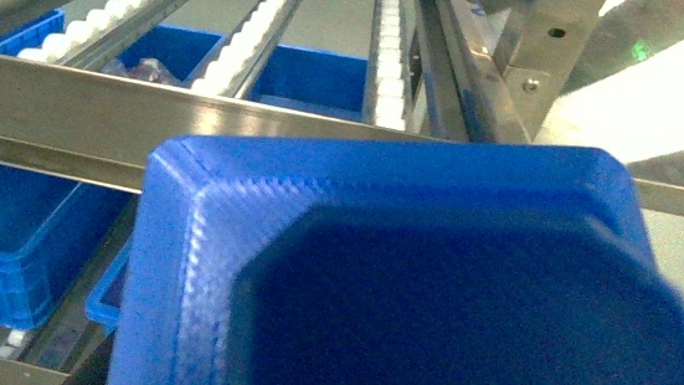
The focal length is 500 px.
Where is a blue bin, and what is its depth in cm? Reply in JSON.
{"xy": [307, 273], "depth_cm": 5.4}
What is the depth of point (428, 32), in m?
0.60
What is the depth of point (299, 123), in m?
0.33
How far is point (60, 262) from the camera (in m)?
0.79
